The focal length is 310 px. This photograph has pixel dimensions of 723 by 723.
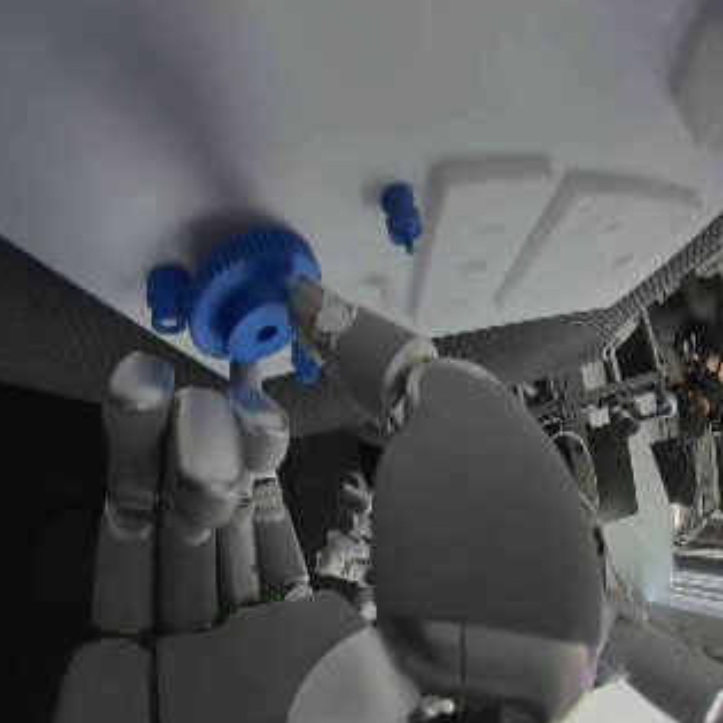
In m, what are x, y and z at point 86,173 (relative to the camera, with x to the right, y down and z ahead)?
(-0.084, -0.053, 0.067)

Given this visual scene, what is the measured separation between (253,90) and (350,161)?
4.0 cm

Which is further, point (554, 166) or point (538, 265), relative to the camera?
point (538, 265)

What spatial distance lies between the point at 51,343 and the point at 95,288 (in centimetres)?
7.5

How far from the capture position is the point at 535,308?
24.5 centimetres

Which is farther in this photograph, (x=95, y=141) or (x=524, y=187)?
(x=524, y=187)

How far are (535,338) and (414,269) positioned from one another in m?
0.241

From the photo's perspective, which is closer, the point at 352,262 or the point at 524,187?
the point at 524,187

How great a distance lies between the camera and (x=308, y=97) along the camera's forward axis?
0.257ft

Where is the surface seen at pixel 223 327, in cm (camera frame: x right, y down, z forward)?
(-5.8, -1.3, 12.3)

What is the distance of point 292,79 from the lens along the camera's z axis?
72 millimetres

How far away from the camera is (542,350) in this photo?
38.8 centimetres

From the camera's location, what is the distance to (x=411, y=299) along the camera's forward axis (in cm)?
20.2

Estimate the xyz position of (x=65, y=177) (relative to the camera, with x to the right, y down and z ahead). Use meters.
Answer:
(-0.090, -0.052, 0.064)

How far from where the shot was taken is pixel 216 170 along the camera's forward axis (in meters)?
0.090

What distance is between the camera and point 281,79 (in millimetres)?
71

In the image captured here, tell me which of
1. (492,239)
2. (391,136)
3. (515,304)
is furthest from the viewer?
(515,304)

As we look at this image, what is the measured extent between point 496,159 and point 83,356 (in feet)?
0.840

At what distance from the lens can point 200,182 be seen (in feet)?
0.298

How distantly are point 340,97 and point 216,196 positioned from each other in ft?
0.167

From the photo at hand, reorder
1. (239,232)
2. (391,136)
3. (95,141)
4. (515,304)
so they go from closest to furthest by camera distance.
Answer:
(95,141), (391,136), (239,232), (515,304)

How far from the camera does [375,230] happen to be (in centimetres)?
13.8

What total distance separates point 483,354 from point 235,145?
0.331 metres
